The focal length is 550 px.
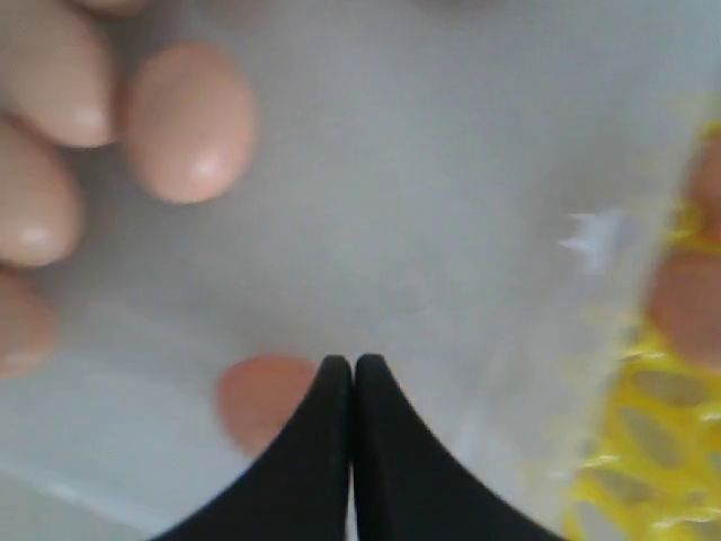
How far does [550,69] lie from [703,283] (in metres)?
0.11

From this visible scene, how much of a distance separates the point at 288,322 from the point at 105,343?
7.4 cm

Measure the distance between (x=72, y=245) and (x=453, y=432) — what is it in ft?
0.56

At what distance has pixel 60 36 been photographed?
0.18 meters

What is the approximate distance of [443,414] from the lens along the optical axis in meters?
0.24

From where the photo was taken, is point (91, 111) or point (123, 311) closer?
point (91, 111)

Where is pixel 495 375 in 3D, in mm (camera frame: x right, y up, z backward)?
(60, -57, -246)

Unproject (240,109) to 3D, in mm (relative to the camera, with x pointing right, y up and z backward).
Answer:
(-40, 47, -188)

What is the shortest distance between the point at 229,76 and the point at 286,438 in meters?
0.14

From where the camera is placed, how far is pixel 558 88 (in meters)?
0.25

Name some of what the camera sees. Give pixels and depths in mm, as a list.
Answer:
- egg (261,406): 218 mm

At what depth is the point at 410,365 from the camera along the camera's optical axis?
0.24 metres

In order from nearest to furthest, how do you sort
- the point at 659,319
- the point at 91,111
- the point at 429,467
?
1. the point at 429,467
2. the point at 91,111
3. the point at 659,319

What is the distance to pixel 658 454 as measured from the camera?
235mm

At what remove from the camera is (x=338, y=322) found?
0.24 m

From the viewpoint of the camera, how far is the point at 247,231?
0.23 m

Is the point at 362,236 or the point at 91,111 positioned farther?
the point at 362,236

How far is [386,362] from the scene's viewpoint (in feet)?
0.78
